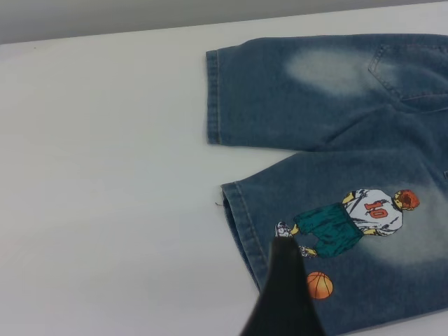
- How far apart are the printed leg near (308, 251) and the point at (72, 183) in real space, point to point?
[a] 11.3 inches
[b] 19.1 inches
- a
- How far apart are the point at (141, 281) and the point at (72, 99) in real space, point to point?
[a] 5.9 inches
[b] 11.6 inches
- b
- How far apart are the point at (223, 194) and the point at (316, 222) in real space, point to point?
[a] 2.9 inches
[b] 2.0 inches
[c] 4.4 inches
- c
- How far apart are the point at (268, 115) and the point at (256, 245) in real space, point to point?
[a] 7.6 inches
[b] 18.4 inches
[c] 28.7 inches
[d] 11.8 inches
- a
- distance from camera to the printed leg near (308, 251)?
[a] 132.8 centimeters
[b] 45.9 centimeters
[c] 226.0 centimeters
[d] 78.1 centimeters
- b
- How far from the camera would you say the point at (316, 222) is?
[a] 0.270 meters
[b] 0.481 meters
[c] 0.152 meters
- b
